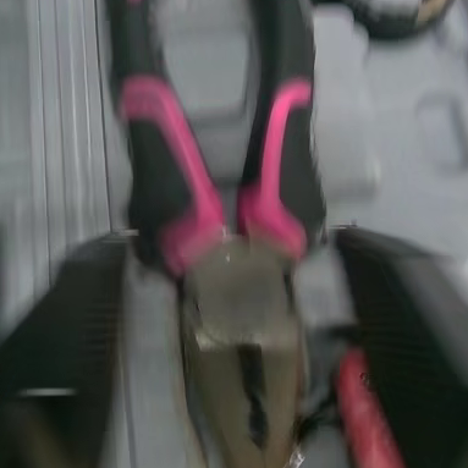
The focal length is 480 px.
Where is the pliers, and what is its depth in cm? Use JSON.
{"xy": [241, 331], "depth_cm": 10.6}
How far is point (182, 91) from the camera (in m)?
0.147
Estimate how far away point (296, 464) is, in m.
0.115
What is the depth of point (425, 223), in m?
0.136
